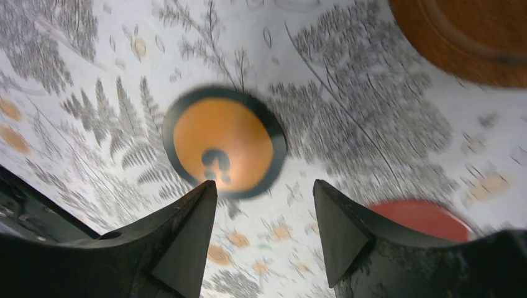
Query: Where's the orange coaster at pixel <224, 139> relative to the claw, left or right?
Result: left
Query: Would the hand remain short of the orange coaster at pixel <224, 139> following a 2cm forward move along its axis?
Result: yes
